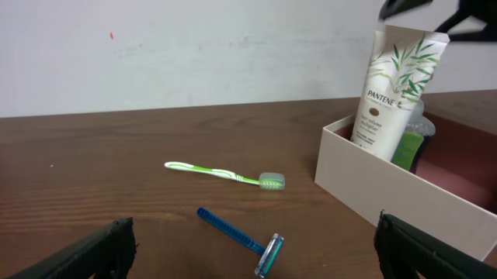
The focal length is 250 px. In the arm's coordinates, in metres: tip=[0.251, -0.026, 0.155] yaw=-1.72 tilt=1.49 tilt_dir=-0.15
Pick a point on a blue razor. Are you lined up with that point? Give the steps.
Blue razor: at (268, 252)
Going straight down, the gripper lands: below the image
Offset right in the image: about 0.021 m
Offset up in the image: about 0.098 m
Image right, in the arm's axes = (cos(yaw), sin(yaw)) = (cos(-1.72), sin(-1.72)) = (-0.149, -0.989)
Image up, in the arm's axes = (-sin(yaw), cos(yaw)) = (0.989, -0.149)
Move = offset right * image right + offset up * image up = 0.021 * (-0.149, -0.989) + 0.098 * (0.989, -0.149) = (0.094, -0.035) m
Target = tip + move = (0.251, -0.026) + (0.094, -0.035) = (0.345, -0.061) m
Length of the move = sqrt(0.094^2 + (-0.035)^2) = 0.100 m
Lined up (within 0.02 m)? 0.100 >= 0.02, so no
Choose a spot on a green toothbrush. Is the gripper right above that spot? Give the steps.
Green toothbrush: at (272, 180)
Going straight down, the gripper lands: below the image
Offset right in the image: about 0.033 m
Offset up in the image: about 0.211 m
Image right, in the arm's axes = (cos(yaw), sin(yaw)) = (cos(-1.72), sin(-1.72)) = (-0.149, -0.989)
Image up, in the arm's axes = (-sin(yaw), cos(yaw)) = (0.989, -0.149)
Move = offset right * image right + offset up * image up = 0.033 * (-0.149, -0.989) + 0.211 * (0.989, -0.149) = (0.204, -0.064) m
Target = tip + move = (0.251, -0.026) + (0.204, -0.064) = (0.455, -0.090) m
Length of the move = sqrt(0.204^2 + (-0.064)^2) = 0.214 m
Lined up (within 0.02 m)? 0.214 >= 0.02, so no
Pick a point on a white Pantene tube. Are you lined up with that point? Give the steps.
White Pantene tube: at (408, 49)
Going straight down, the gripper lands: below the image
Offset right in the image: about 0.151 m
Offset up in the image: about 0.186 m
Image right, in the arm's axes = (cos(yaw), sin(yaw)) = (cos(-1.72), sin(-1.72)) = (-0.149, -0.989)
Image up, in the arm's axes = (-sin(yaw), cos(yaw)) = (0.989, -0.149)
Move = offset right * image right + offset up * image up = 0.151 * (-0.149, -0.989) + 0.186 * (0.989, -0.149) = (0.161, -0.177) m
Target = tip + move = (0.251, -0.026) + (0.161, -0.177) = (0.412, -0.203) m
Length of the move = sqrt(0.161^2 + (-0.177)^2) = 0.239 m
Lined up (within 0.02 m)? 0.239 >= 0.02, so no
